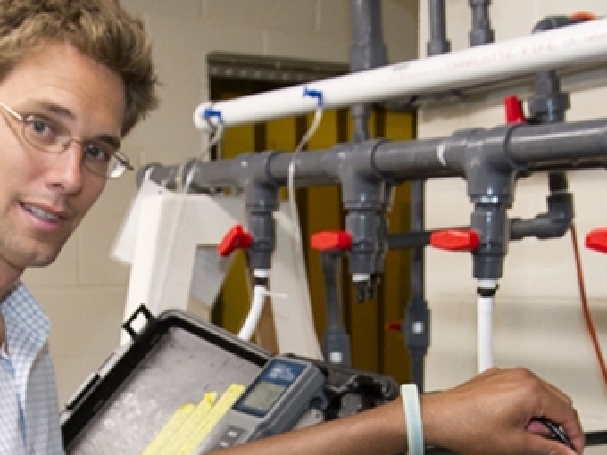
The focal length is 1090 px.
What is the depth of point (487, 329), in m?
1.127
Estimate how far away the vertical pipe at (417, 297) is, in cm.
134.5
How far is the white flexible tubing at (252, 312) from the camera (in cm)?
143.0
